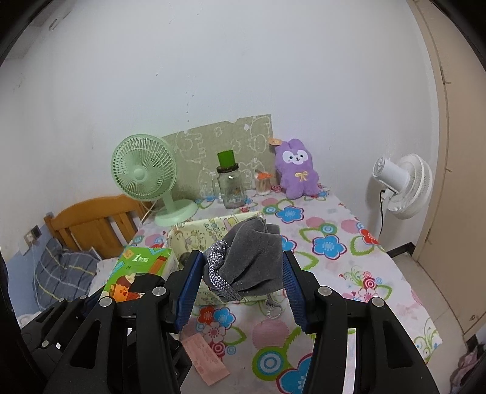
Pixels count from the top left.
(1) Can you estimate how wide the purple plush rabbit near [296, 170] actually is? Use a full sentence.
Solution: The purple plush rabbit near [296, 170] is roughly 138 millimeters across.
